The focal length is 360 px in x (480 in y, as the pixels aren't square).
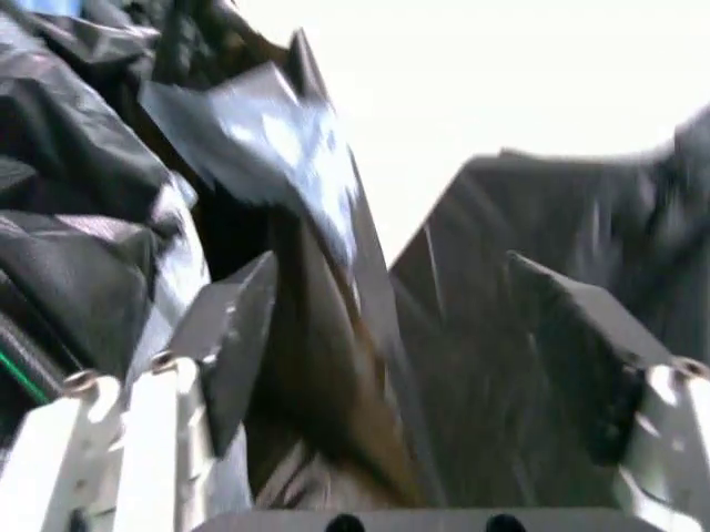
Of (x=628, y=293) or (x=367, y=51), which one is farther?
(x=367, y=51)

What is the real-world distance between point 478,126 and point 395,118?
0.115 m

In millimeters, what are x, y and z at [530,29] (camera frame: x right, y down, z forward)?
(203, -200, 396)

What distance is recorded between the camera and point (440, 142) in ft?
1.496

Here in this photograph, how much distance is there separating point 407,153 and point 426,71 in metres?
0.081

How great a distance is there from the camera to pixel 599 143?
36.2 centimetres

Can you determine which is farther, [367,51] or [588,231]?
[367,51]

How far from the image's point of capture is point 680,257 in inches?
11.75

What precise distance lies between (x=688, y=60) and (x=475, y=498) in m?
0.383

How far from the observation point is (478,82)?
42.8 centimetres

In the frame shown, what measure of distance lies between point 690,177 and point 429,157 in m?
0.253

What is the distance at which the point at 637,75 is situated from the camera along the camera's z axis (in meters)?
0.344

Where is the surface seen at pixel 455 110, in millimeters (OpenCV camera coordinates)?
(132, -147, 445)

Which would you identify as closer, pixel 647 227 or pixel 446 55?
pixel 647 227

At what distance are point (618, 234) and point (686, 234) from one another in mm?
46

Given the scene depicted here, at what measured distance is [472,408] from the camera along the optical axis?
1.329 ft

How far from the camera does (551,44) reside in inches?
15.13

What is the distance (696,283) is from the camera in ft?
0.963

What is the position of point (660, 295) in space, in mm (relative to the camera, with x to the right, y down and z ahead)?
(268, 18, 304)

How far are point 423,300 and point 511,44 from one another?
0.242 metres

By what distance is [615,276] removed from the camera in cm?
32.4
